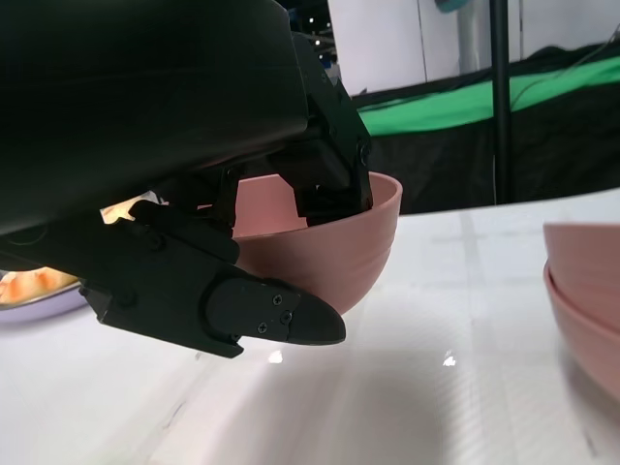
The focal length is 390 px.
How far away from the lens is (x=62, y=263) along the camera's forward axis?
0.253 ft

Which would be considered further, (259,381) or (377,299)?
(377,299)

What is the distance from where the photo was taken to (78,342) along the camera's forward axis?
1.069 ft

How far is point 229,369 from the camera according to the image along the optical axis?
0.849ft

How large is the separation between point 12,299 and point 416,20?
6.288ft

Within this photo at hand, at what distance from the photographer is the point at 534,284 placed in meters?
0.28

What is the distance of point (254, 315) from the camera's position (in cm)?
10.4

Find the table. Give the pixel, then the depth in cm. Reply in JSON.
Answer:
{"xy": [475, 291], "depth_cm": 28.9}

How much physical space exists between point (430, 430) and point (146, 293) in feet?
0.51

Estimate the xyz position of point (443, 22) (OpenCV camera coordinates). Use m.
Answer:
(0.588, -0.966, 1.749)

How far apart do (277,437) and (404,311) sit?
0.13 m

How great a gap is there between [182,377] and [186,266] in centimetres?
19.2

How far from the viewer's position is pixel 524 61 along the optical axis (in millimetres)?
938

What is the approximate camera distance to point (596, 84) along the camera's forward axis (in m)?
0.58

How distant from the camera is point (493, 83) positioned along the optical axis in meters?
0.61

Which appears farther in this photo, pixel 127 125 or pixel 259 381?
pixel 259 381

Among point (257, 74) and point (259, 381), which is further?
point (259, 381)

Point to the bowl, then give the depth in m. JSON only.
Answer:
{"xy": [359, 242], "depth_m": 0.130}

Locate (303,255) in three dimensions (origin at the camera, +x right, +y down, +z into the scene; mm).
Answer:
(-4, 7, 123)
